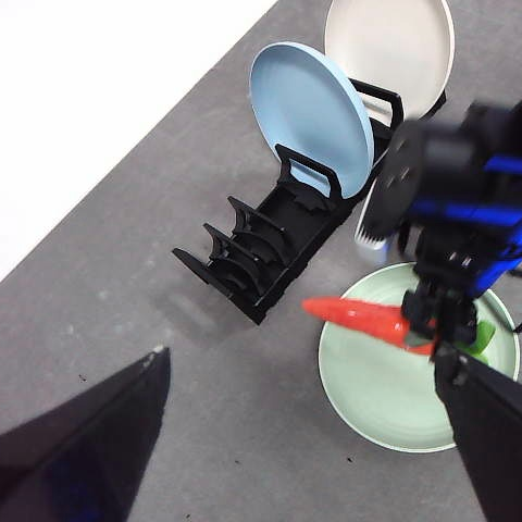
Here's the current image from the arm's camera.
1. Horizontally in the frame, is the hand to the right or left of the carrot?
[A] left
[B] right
A
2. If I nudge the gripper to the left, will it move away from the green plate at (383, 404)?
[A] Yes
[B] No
A
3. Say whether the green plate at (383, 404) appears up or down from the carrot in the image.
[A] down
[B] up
A
